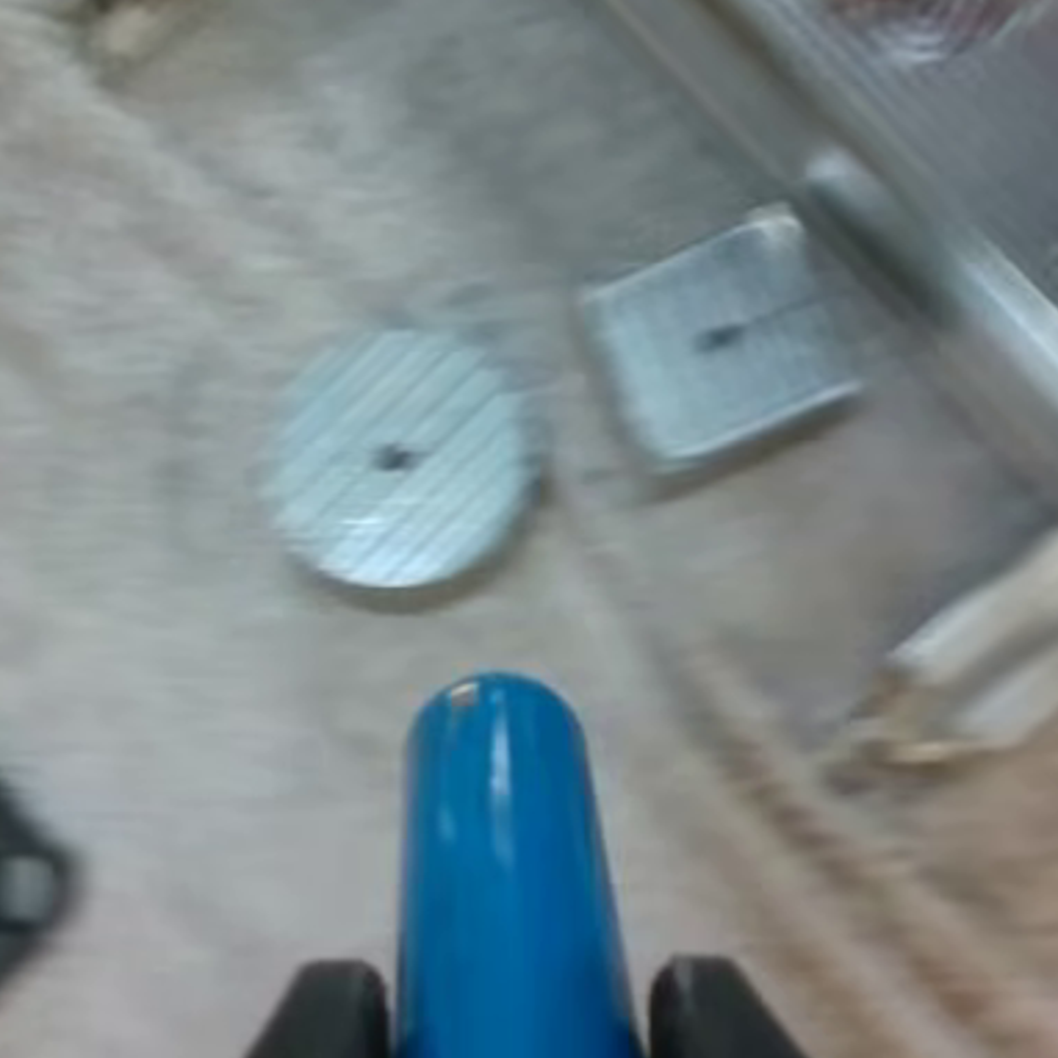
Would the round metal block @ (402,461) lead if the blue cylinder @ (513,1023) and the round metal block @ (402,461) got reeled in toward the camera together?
No
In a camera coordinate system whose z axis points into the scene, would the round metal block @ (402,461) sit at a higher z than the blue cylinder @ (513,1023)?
Yes
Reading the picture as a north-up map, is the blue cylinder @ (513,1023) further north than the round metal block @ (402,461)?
No
